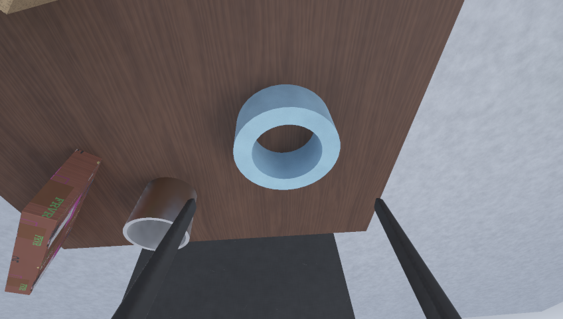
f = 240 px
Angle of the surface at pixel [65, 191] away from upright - 0°
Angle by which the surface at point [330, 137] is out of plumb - 90°
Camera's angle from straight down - 42°
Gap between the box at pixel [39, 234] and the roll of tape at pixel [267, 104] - 17.5 centimeters
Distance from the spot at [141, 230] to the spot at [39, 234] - 10.2 centimeters
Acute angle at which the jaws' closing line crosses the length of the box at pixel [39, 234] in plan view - 50°
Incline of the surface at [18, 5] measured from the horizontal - 90°
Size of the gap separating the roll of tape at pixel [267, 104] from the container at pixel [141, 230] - 10.3 centimeters
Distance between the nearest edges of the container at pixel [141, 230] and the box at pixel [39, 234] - 5.7 centimeters
